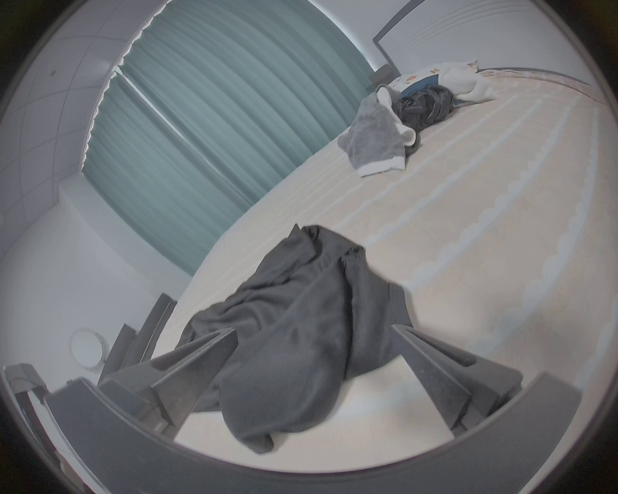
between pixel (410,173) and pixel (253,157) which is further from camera Pixel (253,157).
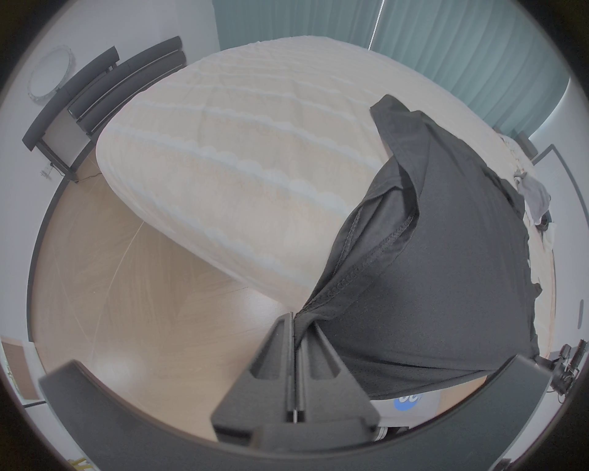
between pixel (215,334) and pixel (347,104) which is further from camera Pixel (215,334).
